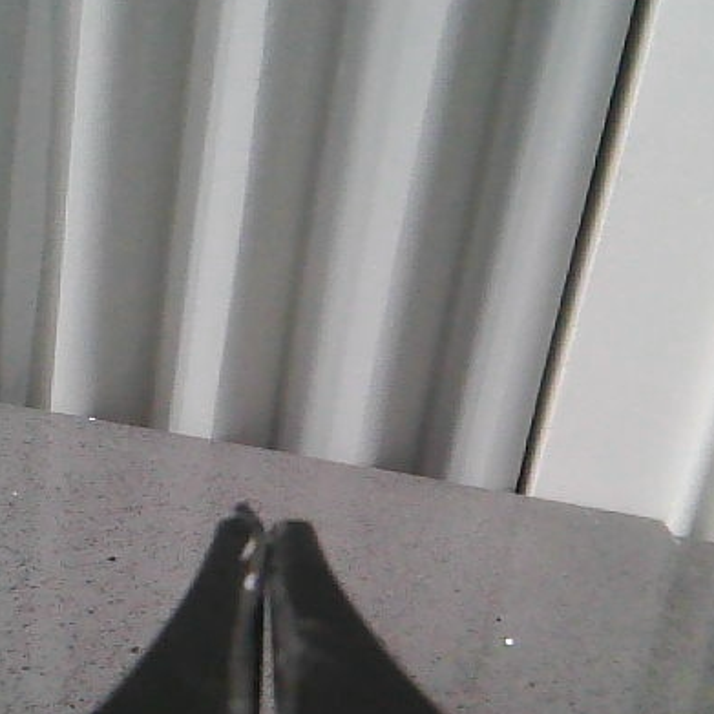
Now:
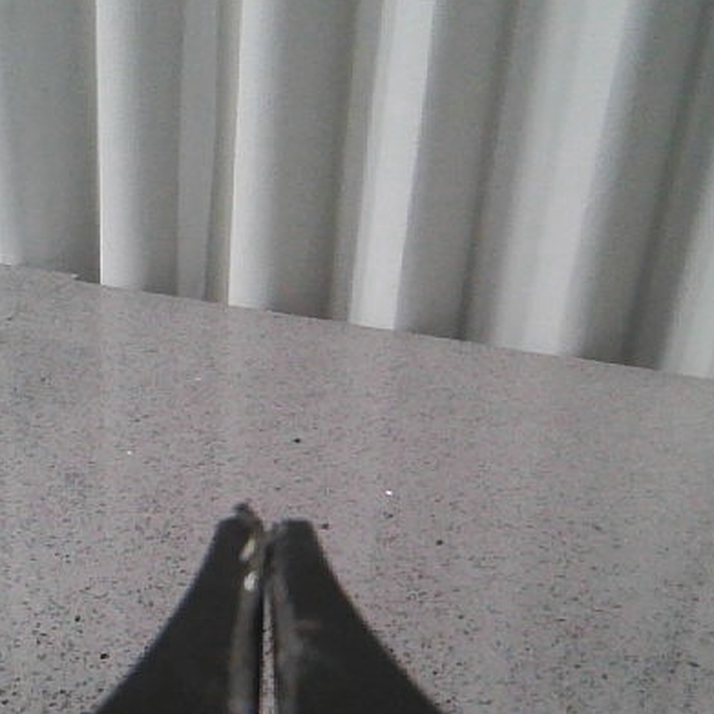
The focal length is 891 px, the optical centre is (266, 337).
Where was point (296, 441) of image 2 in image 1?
[111, 559]
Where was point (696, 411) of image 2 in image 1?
[472, 521]
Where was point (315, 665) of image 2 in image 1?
on the gripper
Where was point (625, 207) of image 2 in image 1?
[414, 334]
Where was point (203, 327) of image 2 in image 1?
[24, 437]
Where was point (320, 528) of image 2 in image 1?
[130, 651]
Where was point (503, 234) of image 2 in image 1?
[310, 353]
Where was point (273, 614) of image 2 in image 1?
on the gripper
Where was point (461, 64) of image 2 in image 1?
[273, 202]
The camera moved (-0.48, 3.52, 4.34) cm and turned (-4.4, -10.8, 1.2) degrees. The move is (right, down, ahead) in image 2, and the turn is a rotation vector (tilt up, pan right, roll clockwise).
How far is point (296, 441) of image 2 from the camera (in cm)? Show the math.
Match in image 1: (111, 559)
Lens distortion: small
Without the rotation = (111, 559) rotated by (4.4, 10.8, -1.2) degrees = (285, 486)
Disparity in y = 486 - 441 = 45 px
Pixels from centre = 486 - 337 = 149 px
Depth = (focal length × move down - pixels from centre × move ahead) / disparity = (891 × 3.52 - 149 × 4.34) / 45 = (3136.32 - 646.66) / 45 = 2489.66 / 45 = 55.3 cm
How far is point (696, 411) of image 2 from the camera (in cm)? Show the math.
Match in image 1: (472, 521)
Lens distortion: small
Without the rotation = (472, 521) rotated by (4.4, 10.8, -1.2) degrees = (659, 454)
Disparity in y = 454 - 411 = 43 px
Pixels from centre = 454 - 337 = 117 px
Depth = (focal length × move down - pixels from centre × move ahead) / disparity = (891 × 3.52 - 117 × 4.34) / 43 = (3136.32 - 507.78) / 43 = 2628.54 / 43 = 61.1 cm
